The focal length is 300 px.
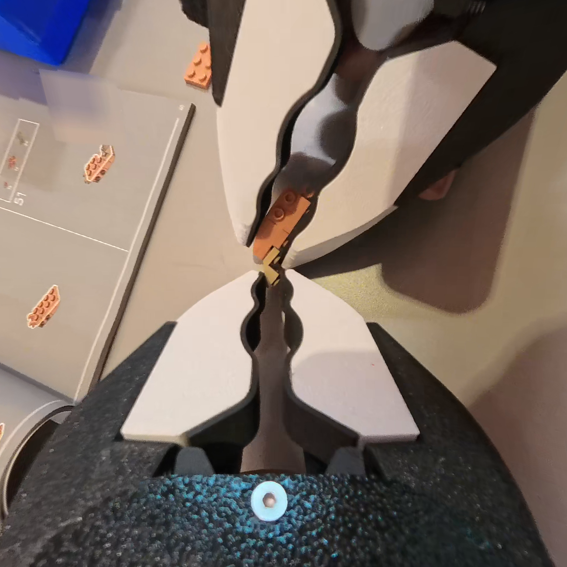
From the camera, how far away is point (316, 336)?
0.089 meters

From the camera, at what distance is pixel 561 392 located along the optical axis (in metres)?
0.124

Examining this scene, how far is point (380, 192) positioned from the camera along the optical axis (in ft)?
0.336

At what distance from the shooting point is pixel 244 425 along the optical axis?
0.229ft

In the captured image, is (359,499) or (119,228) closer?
(359,499)

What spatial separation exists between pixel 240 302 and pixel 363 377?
0.048 meters

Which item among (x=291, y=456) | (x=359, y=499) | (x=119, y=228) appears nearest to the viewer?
(x=359, y=499)

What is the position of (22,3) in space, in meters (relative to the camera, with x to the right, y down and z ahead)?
(-0.136, -0.145, 0.158)

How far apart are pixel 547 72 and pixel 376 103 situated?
40 millimetres

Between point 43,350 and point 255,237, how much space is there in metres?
0.144

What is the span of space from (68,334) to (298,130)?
17.2 cm

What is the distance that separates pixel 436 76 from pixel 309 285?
0.070 m

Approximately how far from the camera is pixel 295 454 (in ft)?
0.454

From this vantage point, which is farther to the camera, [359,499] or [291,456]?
[291,456]

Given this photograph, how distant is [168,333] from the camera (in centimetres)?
8.8

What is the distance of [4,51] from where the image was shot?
0.696 feet

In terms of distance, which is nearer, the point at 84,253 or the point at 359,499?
the point at 359,499

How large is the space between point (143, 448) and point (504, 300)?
0.148 metres

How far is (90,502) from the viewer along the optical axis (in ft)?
0.160

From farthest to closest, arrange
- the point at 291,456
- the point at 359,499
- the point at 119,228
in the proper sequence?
the point at 119,228, the point at 291,456, the point at 359,499

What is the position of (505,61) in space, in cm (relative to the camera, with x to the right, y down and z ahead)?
(5.5, -5.4, 7.8)

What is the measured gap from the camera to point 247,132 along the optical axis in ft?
0.336

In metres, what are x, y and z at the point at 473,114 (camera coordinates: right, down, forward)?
(0.051, -0.046, 0.085)
